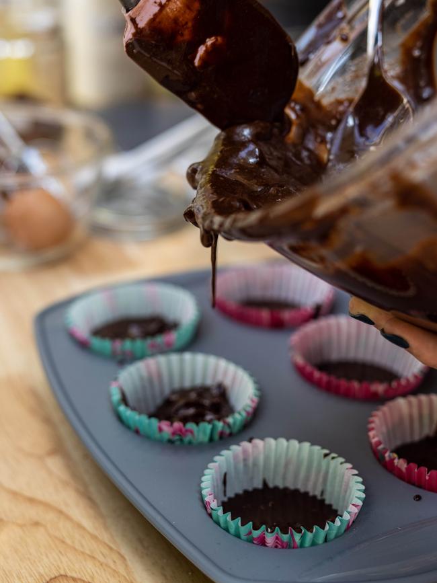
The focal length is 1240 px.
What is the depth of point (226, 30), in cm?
49.7
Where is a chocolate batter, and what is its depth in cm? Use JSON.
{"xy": [280, 508], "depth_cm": 52.0}
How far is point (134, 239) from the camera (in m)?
0.788
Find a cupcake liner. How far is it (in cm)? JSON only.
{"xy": [283, 474], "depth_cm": 53.6}
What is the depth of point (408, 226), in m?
0.419
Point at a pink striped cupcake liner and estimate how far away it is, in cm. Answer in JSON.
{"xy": [352, 350], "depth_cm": 63.7}
